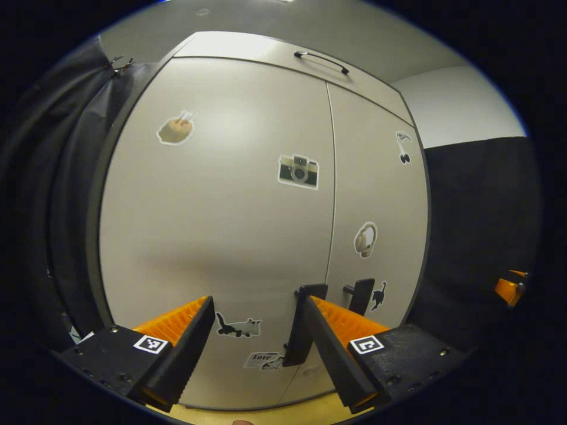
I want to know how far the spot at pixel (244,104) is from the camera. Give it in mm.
205 millimetres.
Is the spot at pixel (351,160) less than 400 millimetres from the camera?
Yes.
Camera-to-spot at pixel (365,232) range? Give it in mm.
259 millimetres.
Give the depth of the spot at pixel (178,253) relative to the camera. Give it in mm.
168 millimetres.
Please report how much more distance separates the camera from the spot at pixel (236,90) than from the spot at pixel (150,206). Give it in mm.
42 millimetres.
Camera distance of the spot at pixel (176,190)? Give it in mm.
172 millimetres.
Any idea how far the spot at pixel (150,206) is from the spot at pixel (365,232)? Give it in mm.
279 millimetres.
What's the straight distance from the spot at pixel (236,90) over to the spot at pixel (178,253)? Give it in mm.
247 millimetres.
